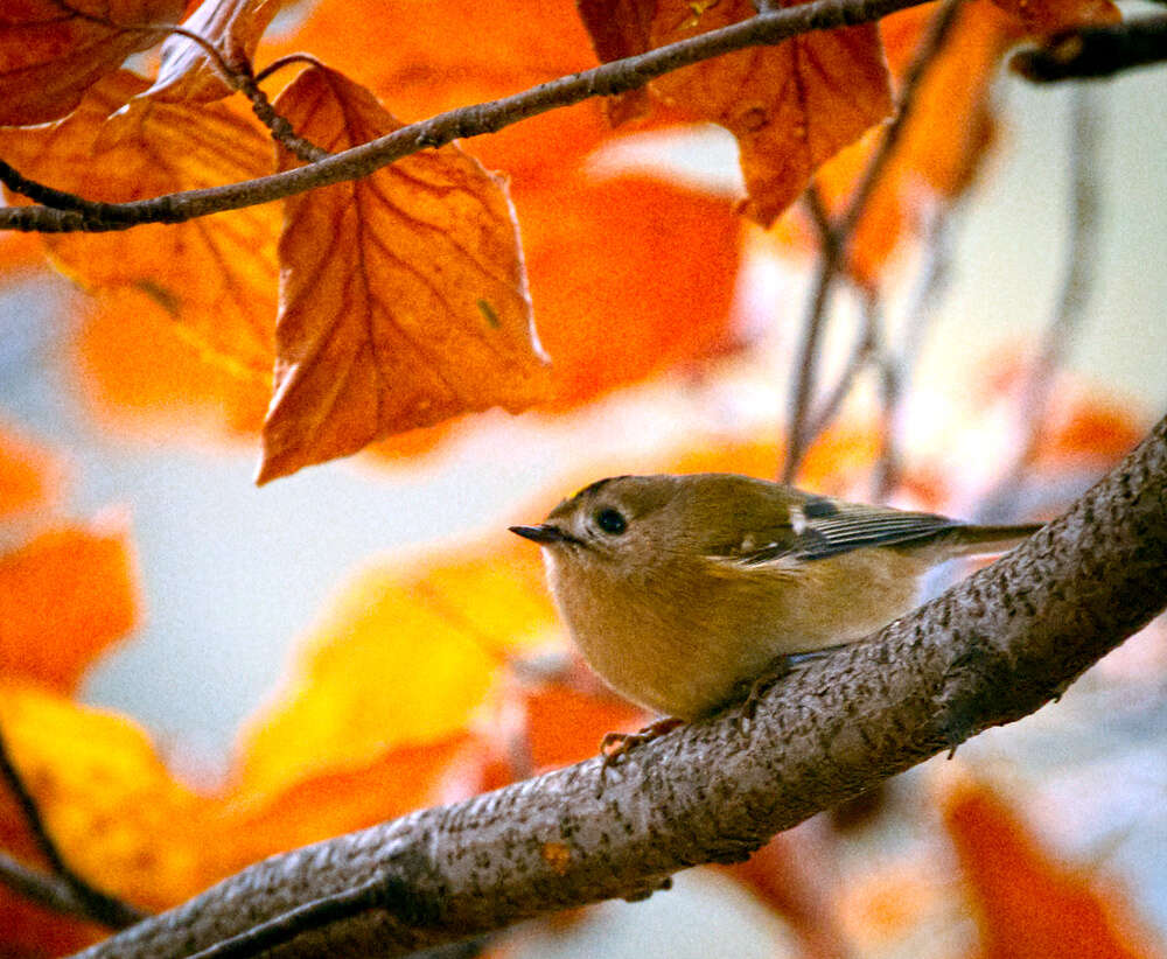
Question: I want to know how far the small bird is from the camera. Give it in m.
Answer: 0.328 m

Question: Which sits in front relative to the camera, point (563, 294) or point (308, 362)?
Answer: Point (308, 362)

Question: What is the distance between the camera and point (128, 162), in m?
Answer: 0.275 m

